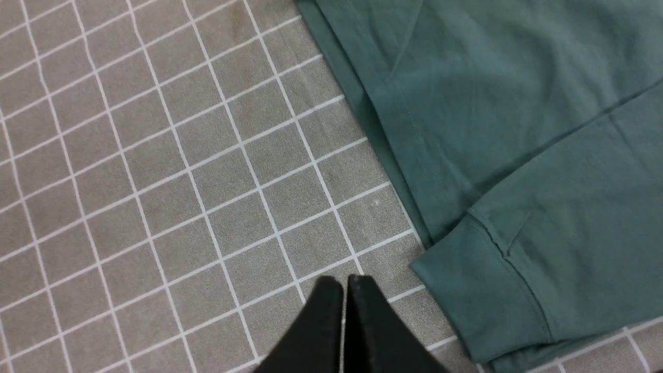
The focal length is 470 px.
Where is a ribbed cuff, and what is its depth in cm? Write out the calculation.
Location: (473, 281)
Opposite edges: (444, 239), (517, 349)
Size in the image = √((517 − 444)² + (349 − 239)²) = 132 px
Physical size ≈ 8.6 cm
Depth = focal length × physical size ÷ size in the image = 470 × 8.6 ÷ 132 = 30.6 cm
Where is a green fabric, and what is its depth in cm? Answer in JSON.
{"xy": [503, 89], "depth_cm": 34.8}
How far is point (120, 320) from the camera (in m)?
0.363
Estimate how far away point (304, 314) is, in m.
0.093
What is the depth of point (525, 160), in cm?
33.8
